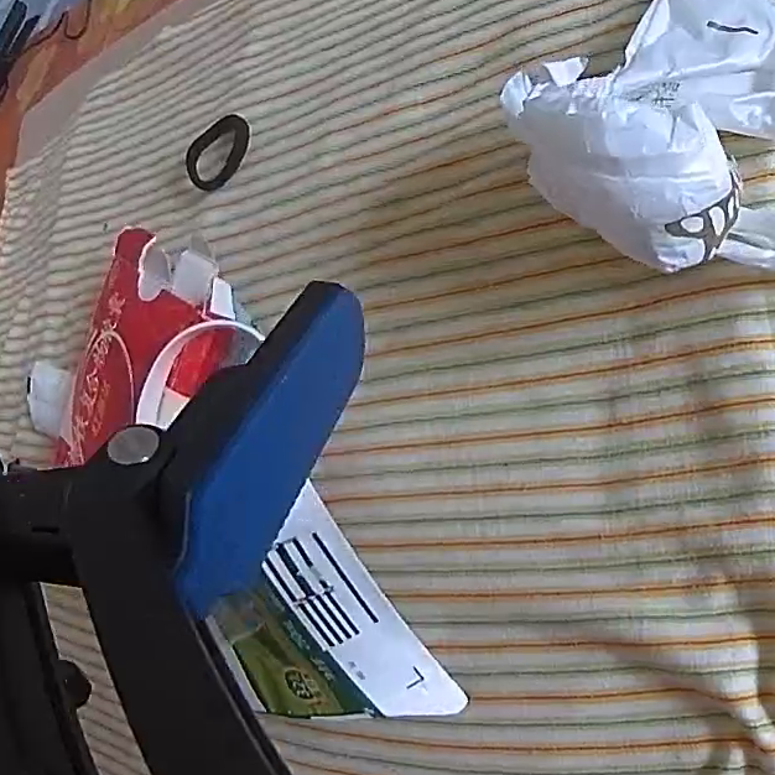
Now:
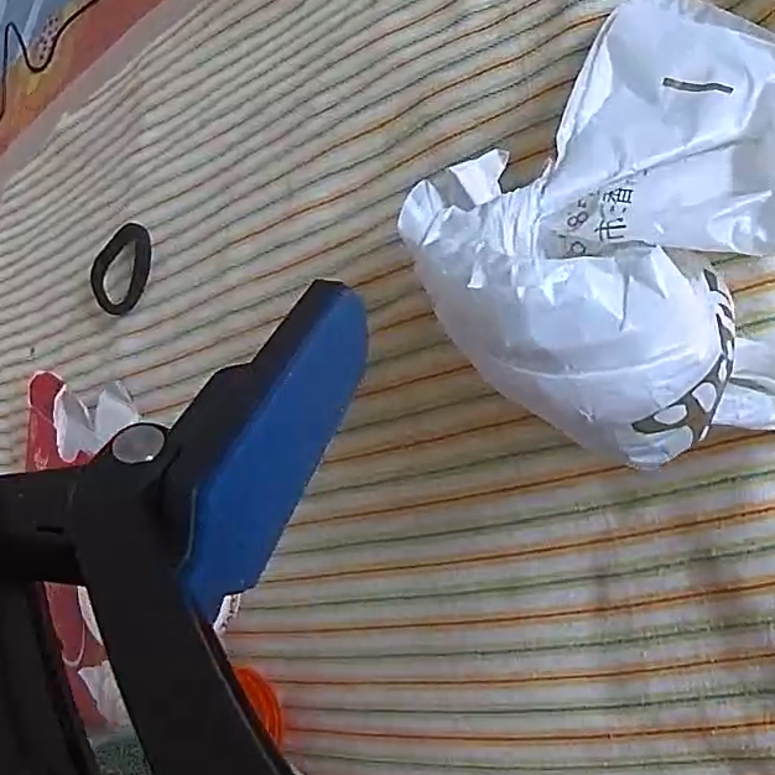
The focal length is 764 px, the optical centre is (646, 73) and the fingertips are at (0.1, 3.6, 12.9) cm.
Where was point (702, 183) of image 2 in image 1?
[729, 86]
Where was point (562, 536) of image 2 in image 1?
[586, 363]
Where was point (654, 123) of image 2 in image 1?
[698, 49]
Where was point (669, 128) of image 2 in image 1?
[708, 52]
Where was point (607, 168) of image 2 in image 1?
[662, 70]
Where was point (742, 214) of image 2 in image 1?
[756, 104]
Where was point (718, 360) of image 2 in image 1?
[729, 195]
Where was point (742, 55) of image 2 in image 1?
[767, 11]
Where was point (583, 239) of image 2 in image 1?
[647, 95]
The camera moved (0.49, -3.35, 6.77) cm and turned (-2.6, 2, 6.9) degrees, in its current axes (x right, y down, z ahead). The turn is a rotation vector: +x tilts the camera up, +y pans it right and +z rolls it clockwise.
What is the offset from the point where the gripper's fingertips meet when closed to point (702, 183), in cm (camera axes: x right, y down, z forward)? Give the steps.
In image 1: (729, 86)
Lens distortion: small
Without the rotation = (729, 86) rotated by (2.6, -2, -6.9) degrees = (701, 43)
Parallax in y = 43 - 183 = -140 px
Pixels from centre = 43 - 73 = -30 px
Depth = (focal length * move down - pixels from centre * move ahead) / parallax = (764 * (-3.35) - (-30) * 6.77) / (-140) = (-2559.4 - (-203.1)) / (-140) = -2356.3 / (-140) = 16.8 cm
Right of the camera = (x - centre x) * depth / focal length = (702 - 646) * 16.8 / 764 = 1.2 cm
Down from the camera = (y - centre y) * depth / focal length = (183 - 73) * 16.8 / 764 = 2.4 cm
Offset = (right, down, depth) - fingertips = (1.2, 2.4, 16.8) - (0.1, 3.6, 12.9) = (1.1, -1.2, 3.9) cm
If I closed now, would that point be between the fingertips? no
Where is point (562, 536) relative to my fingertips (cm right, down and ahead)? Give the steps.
In image 1: (586, 363)
Lens distortion: too large to triangulate
Depth: about 16.8 cm
Right of the camera: about -2.1 cm
Down from the camera: about 11.8 cm
Offset = (right, down, depth) - fingertips = (-2.1, 11.8, 16.8) - (0.1, 3.6, 12.9) = (-2.2, 8.2, 3.9) cm
If I closed now, would that point be between the fingertips? no
